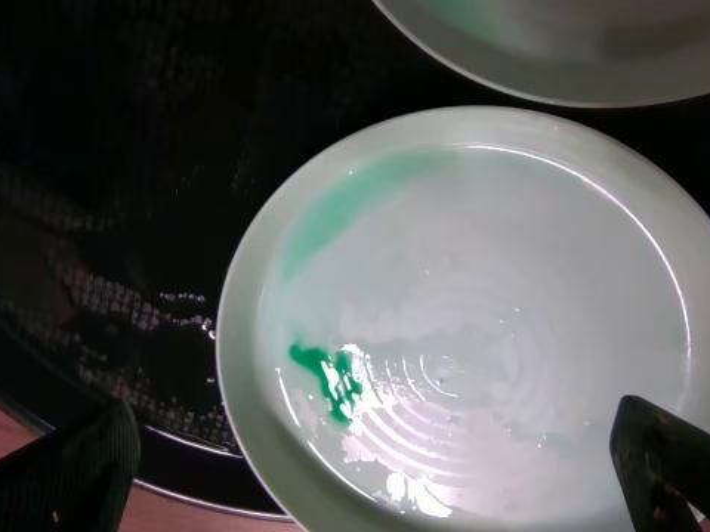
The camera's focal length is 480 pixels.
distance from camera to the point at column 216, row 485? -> ~0.224 m
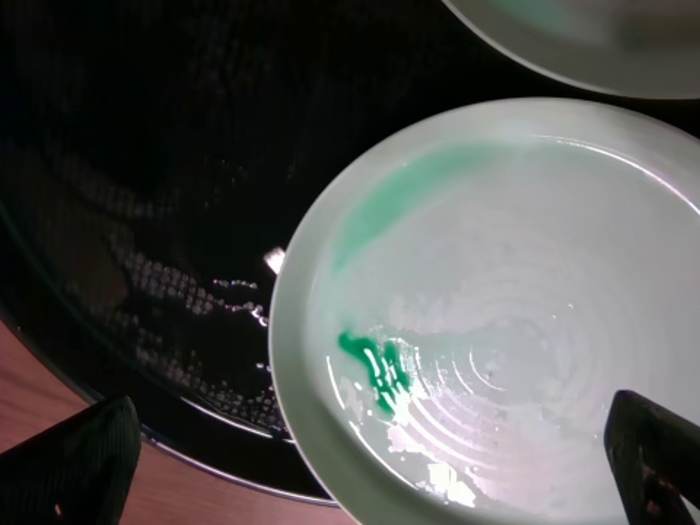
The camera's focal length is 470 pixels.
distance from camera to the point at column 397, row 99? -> ~0.171 m
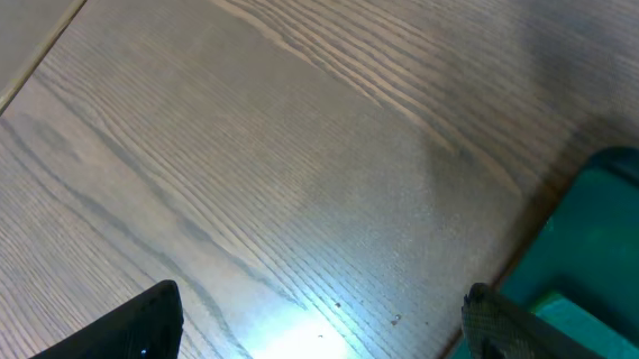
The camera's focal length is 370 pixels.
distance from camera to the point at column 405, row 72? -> ~0.328 m
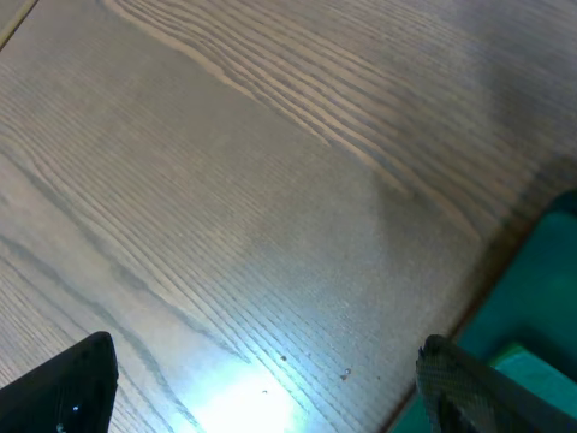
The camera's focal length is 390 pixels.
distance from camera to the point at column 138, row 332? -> ~0.330 m
